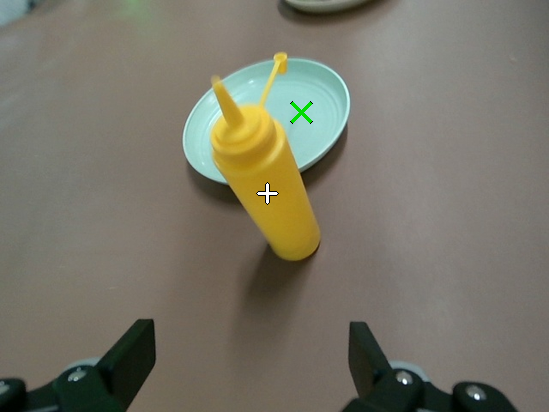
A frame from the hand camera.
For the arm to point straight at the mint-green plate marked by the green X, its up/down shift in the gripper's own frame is 6in up.
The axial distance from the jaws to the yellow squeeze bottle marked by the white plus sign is 2in.
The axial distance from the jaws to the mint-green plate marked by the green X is 10in.
